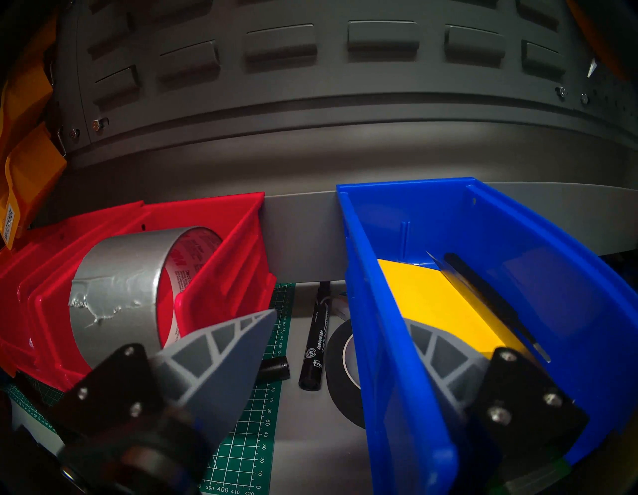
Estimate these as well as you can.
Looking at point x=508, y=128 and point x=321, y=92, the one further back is point x=508, y=128.
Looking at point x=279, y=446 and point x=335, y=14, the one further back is point x=279, y=446.
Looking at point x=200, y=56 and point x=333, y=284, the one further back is point x=333, y=284.
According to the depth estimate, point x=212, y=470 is 149 millimeters from the camera.
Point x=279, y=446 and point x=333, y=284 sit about 198 millimeters from each other.
